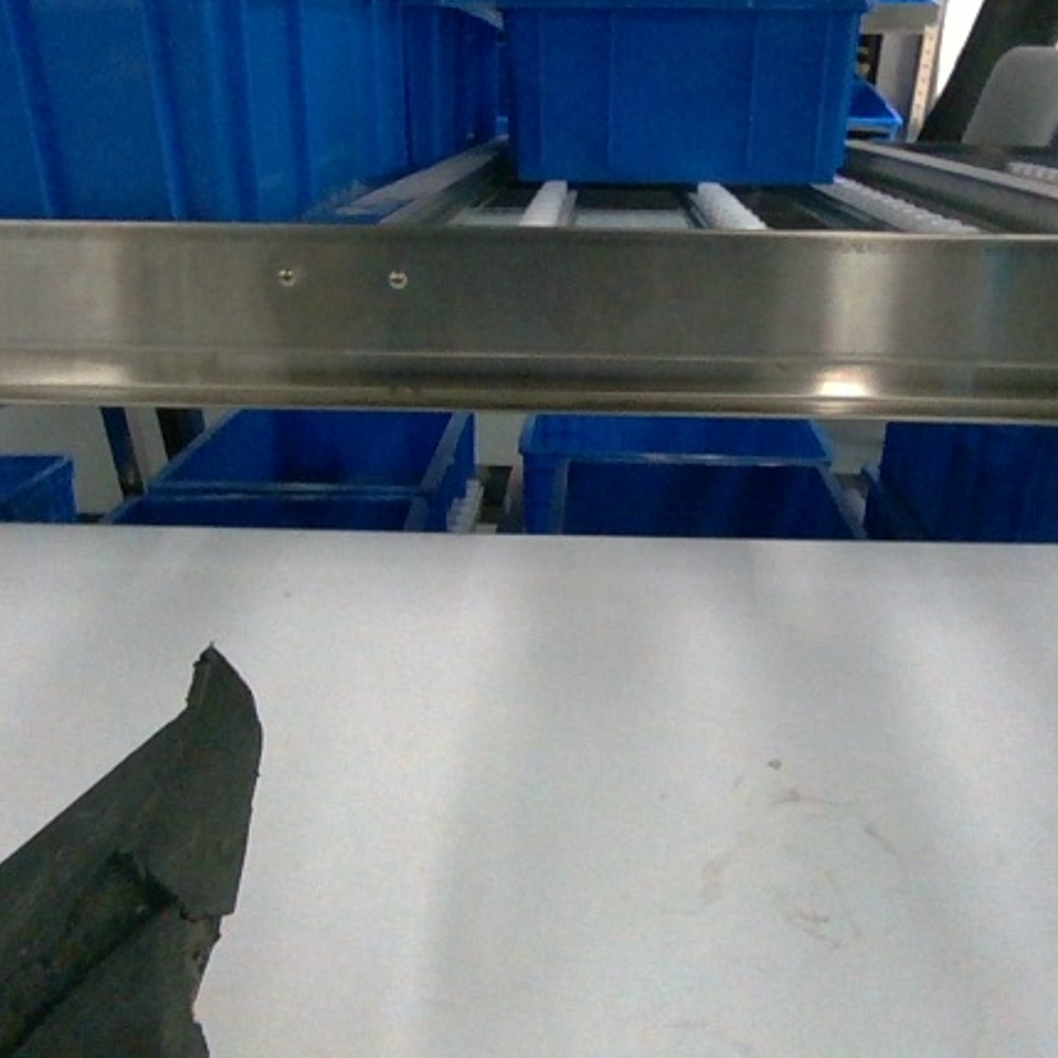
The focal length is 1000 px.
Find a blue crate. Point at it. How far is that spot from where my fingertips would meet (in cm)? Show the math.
Where the fingertips would meet: pixel (679, 718), depth ≈ 10.0 cm
Blue crate: pixel (768, 60), depth ≈ 88.7 cm
Ahead = object depth - fingertip depth = 88.7 - 10.0 = 78.7 cm
Right of the fingertips ≈ 14.7 cm
Down from the fingertips ≈ -40.8 cm
Total distance = √(ahead² + right² + down²) = √(78.7² + 14.7² + (-40.8)²) = 89.9 cm
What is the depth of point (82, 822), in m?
0.077
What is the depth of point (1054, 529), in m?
0.839
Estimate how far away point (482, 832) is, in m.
0.402
